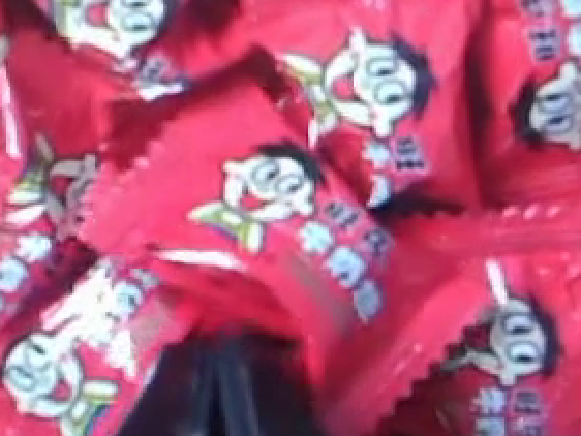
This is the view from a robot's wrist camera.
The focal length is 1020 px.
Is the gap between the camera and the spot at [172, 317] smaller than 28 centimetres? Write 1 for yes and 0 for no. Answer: 1
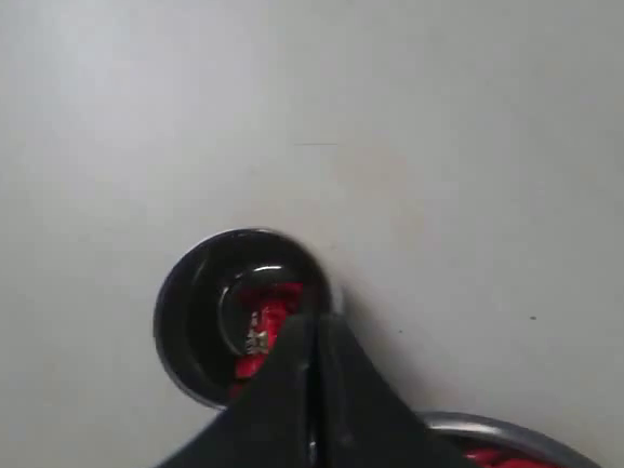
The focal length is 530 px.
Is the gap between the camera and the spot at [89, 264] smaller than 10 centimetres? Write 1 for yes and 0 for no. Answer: 0
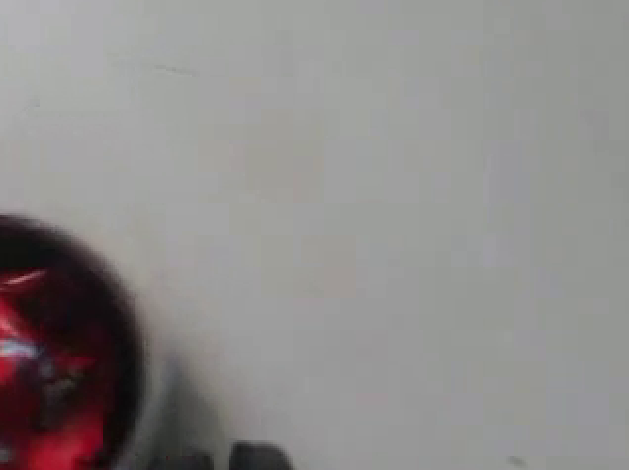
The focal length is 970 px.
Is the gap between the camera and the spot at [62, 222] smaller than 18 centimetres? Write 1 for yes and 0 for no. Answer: 0
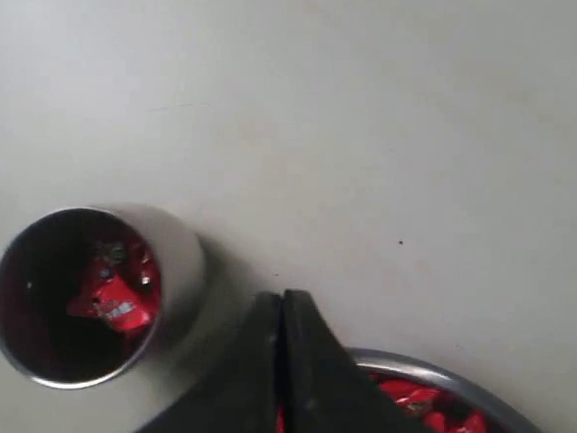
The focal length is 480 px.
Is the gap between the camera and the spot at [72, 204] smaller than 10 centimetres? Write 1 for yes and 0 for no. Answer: 0
